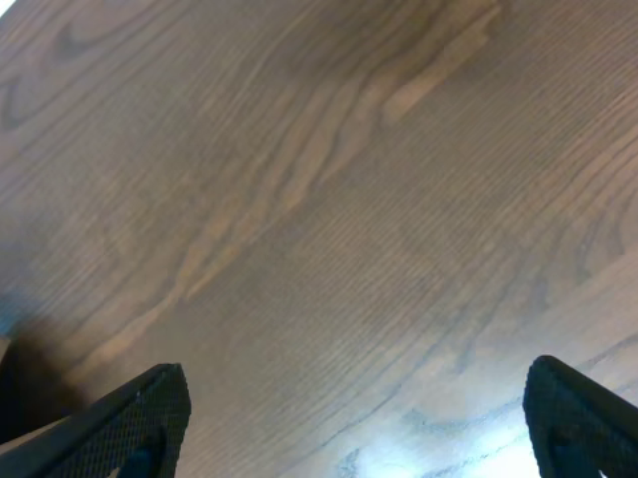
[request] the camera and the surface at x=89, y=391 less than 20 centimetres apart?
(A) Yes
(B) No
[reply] B
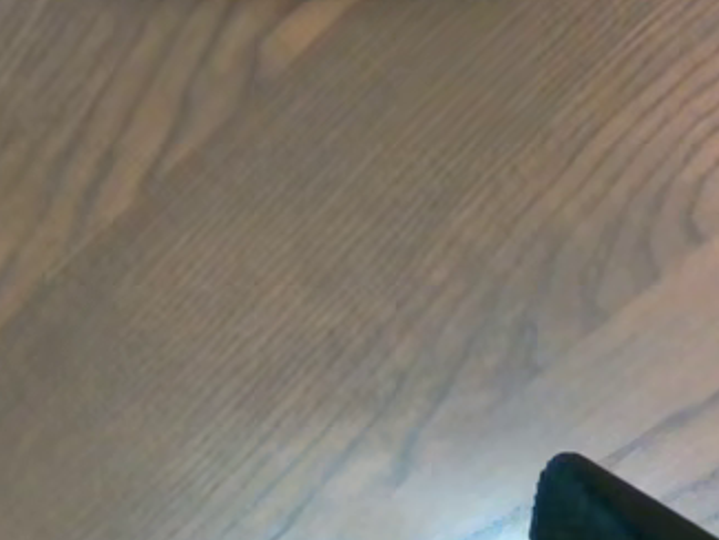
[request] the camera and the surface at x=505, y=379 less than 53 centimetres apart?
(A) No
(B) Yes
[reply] B
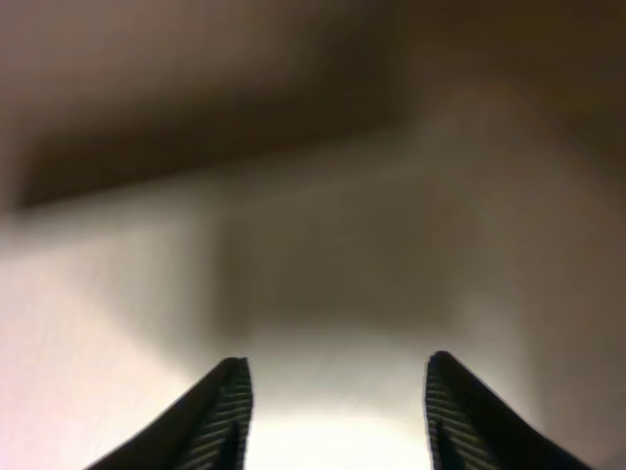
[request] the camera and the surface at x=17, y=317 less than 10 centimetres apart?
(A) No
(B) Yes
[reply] A
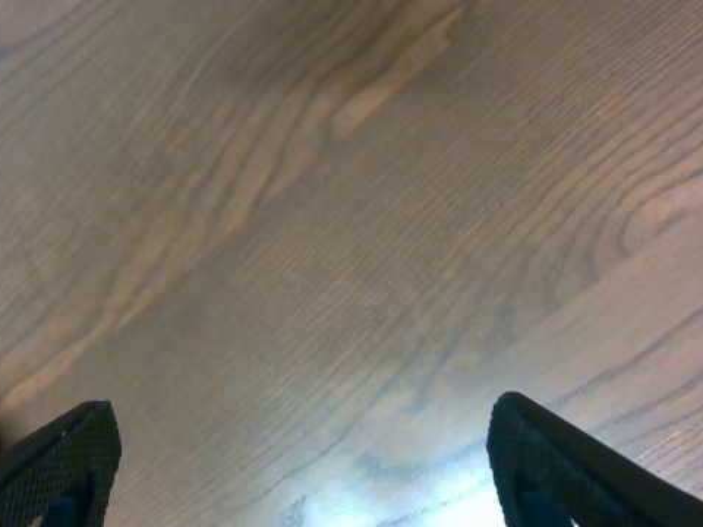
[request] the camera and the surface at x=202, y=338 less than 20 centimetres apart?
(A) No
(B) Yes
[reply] A
